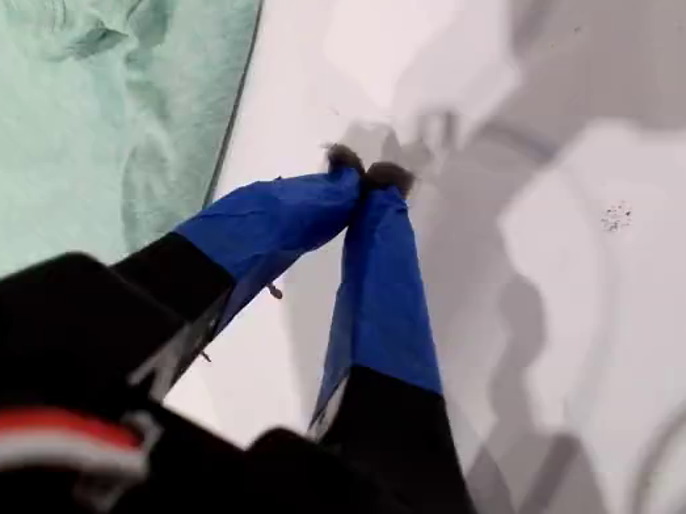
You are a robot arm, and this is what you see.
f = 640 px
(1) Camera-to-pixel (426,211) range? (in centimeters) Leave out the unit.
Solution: 17.1
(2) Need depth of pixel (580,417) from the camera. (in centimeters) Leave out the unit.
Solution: 16.0
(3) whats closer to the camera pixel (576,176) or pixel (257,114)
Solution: pixel (576,176)
